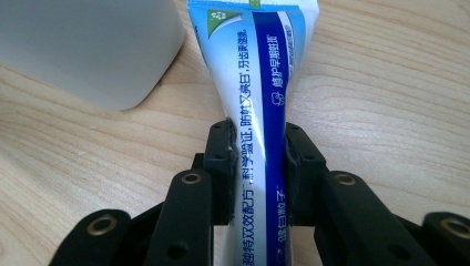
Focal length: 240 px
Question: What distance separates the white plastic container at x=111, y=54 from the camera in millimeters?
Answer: 98 mm.

